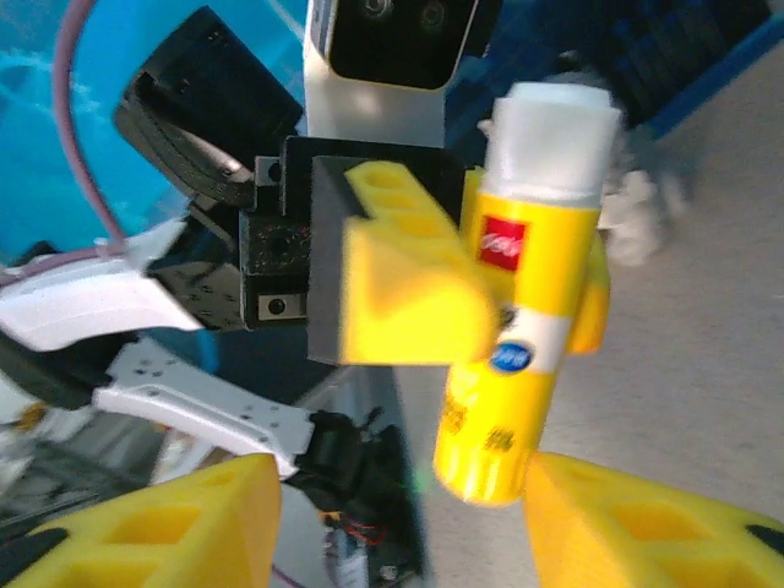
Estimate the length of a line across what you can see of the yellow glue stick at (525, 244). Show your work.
Physical size ≈ 9.2 cm
Opposite edges: (466, 500), (562, 85)
Apparent size = sqrt((562 - 466)^2 + (500 - 85)^2) = 426 px
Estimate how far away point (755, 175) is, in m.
0.491
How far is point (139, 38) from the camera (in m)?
0.550
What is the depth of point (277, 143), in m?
0.213
